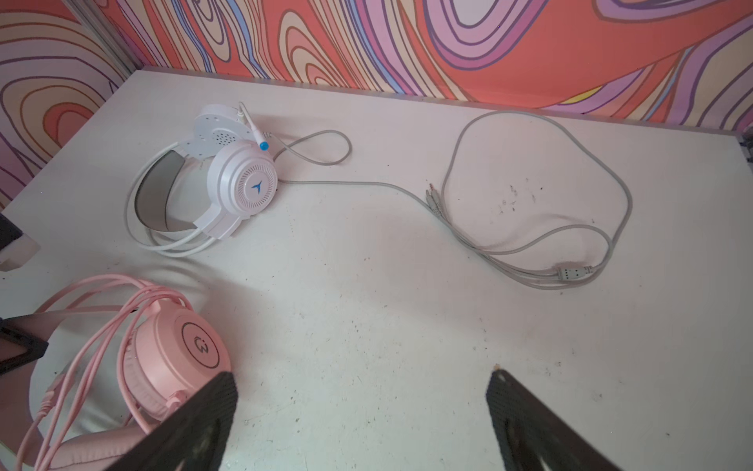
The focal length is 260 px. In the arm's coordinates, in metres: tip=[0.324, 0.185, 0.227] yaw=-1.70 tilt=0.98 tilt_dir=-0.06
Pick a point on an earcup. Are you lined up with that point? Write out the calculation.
Earcup: at (90, 452)
Going straight down, the gripper lands at: (378, 389)
Gap right in the image ≈ -0.221 m
Gap up in the image ≈ -0.040 m
Image right, in the arm's axes = (cos(yaw), sin(yaw)) = (cos(-1.70), sin(-1.70)) = (-0.129, -0.992)
Image up, in the arm's axes = (-sin(yaw), cos(yaw)) = (0.992, -0.129)
Move = gap right · image right + gap up · image up = -0.221 · (-0.129, -0.992) + (-0.040) · (0.992, -0.129) = (-0.011, 0.224) m
Target = tip + move = (0.324, 0.185) + (-0.011, 0.224) = (0.313, 0.409) m
Length of the move = √((-0.011)² + 0.224²) = 0.224 m
Lined up (within 0.02 m)? 0.224 ≥ 0.02, so no
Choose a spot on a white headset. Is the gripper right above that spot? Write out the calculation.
White headset: at (241, 177)
Going straight down, the gripper lands at: (378, 389)
Gap right in the image ≈ -0.160 m
Gap up in the image ≈ 0.216 m
Image right, in the arm's axes = (cos(yaw), sin(yaw)) = (cos(-1.70), sin(-1.70)) = (-0.129, -0.992)
Image up, in the arm's axes = (-sin(yaw), cos(yaw)) = (0.992, -0.129)
Move = gap right · image right + gap up · image up = -0.160 · (-0.129, -0.992) + 0.216 · (0.992, -0.129) = (0.235, 0.131) m
Target = tip + move = (0.324, 0.185) + (0.235, 0.131) = (0.559, 0.316) m
Length of the move = √(0.235² + 0.131²) = 0.269 m
Lined up (within 0.02 m)? 0.269 ≥ 0.02, so no
